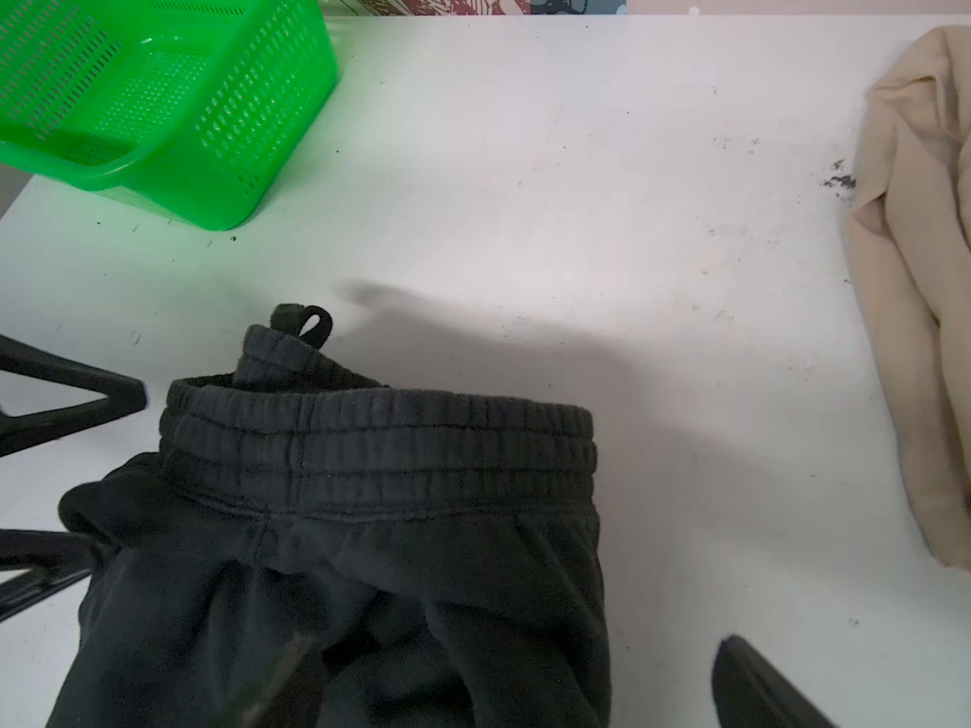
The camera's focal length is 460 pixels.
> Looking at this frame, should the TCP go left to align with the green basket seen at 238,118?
Yes.
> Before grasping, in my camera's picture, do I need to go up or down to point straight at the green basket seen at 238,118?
Up.
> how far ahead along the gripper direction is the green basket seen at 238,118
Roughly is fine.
33 cm.
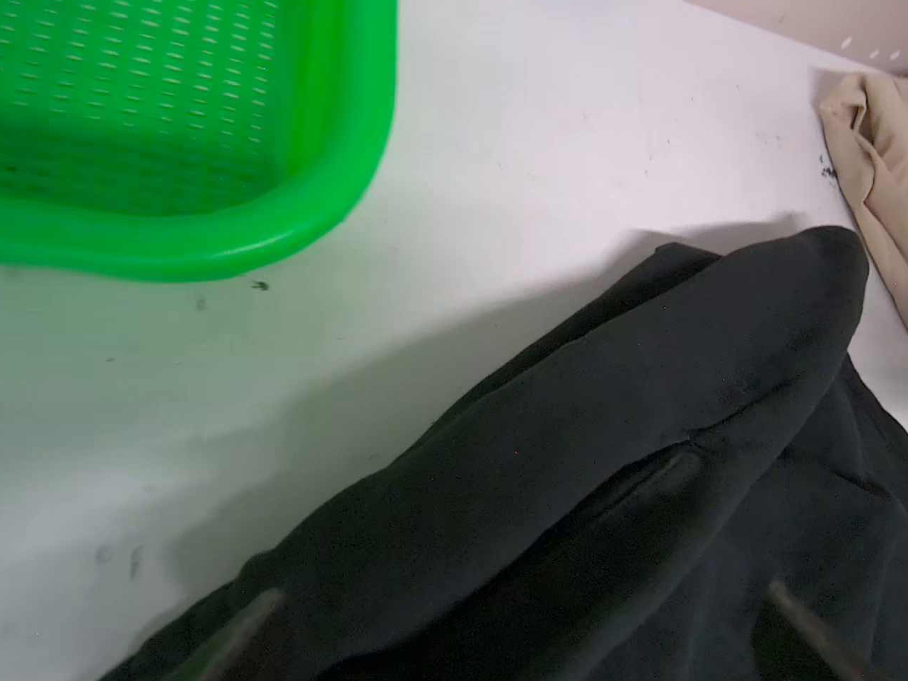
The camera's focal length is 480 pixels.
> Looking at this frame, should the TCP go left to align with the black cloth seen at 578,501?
No.
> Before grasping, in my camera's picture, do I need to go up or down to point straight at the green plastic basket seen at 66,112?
Up.
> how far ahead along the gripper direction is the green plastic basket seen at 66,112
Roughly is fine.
16 cm.
